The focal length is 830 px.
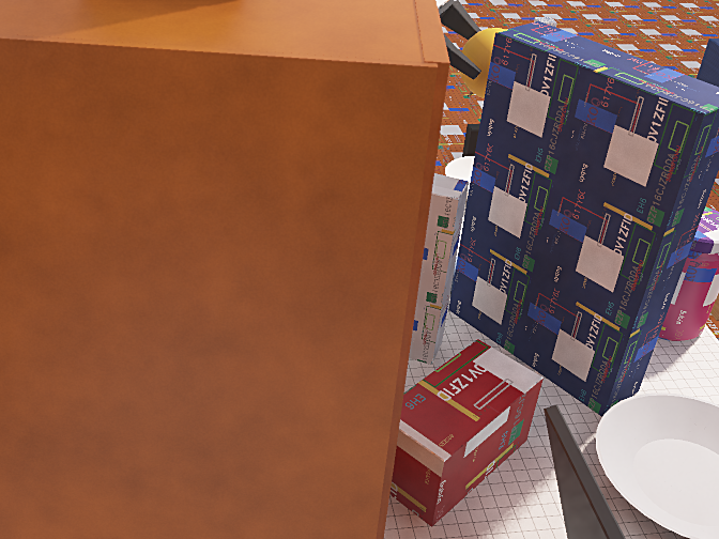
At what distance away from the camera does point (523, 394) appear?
25.70 inches

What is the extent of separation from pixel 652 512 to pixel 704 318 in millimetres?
262

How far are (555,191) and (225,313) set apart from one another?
425 mm

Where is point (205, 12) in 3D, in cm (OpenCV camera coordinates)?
(-5.8, -9.8, 31.3)

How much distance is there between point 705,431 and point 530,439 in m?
0.15

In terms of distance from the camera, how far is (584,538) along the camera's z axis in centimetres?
46.5

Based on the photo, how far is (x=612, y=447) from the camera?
2.272 feet

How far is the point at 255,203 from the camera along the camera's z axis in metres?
0.31

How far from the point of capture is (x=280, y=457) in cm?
39.4

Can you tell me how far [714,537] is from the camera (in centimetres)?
62.4

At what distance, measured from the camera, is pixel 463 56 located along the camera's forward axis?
0.79 meters

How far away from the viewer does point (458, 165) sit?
107.3 cm

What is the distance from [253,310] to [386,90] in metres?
0.11

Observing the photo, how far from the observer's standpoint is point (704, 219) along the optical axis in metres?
0.80

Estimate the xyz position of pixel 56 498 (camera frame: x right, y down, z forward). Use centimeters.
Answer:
(-15.3, 11.6, 41.3)

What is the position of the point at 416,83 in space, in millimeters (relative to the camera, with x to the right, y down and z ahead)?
(20, -64, 286)

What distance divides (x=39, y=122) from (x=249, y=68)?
0.08m
